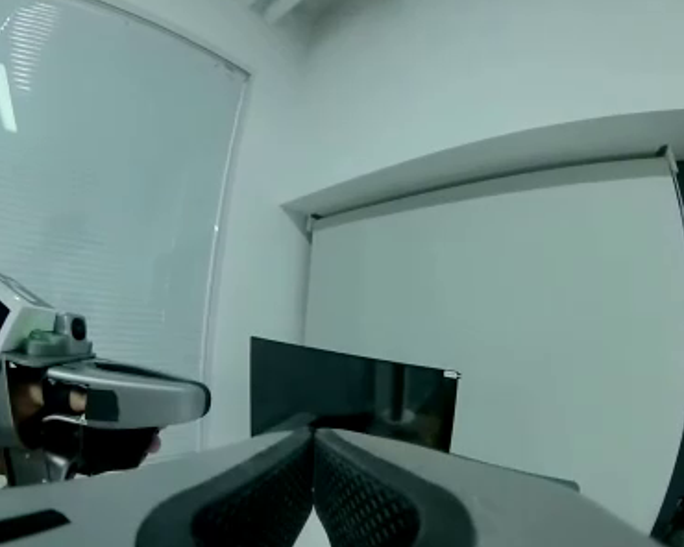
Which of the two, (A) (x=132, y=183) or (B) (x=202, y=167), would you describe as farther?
(B) (x=202, y=167)

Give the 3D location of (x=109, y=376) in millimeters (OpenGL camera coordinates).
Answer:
(-144, -64, -134)

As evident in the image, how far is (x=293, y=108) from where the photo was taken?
1.356 m

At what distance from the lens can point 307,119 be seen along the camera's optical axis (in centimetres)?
129.3

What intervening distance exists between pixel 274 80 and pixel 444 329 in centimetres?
142.2

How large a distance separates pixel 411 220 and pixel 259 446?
3.266 ft

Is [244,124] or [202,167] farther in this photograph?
[244,124]

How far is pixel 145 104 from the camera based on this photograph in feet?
2.735

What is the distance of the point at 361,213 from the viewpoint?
3.800ft

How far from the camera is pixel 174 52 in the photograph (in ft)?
2.964

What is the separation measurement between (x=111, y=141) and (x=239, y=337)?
35.31 inches

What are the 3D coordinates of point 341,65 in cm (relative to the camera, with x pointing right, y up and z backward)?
(1.6, 102.8, -122.3)

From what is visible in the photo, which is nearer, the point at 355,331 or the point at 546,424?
the point at 546,424

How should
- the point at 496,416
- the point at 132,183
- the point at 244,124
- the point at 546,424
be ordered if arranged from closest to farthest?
the point at 546,424 < the point at 496,416 < the point at 132,183 < the point at 244,124

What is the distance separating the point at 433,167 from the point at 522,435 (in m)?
0.843

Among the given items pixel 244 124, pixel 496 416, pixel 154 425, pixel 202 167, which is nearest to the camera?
pixel 154 425

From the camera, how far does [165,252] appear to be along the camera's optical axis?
2.948 ft

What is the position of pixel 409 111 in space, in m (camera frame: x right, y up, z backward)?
(0.244, 0.566, -0.914)

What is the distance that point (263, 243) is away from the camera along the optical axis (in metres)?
1.192

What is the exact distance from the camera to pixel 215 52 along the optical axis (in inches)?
40.53

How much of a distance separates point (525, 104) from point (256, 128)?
1073mm

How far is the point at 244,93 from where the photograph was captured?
116.1 centimetres

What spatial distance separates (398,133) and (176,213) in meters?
0.854
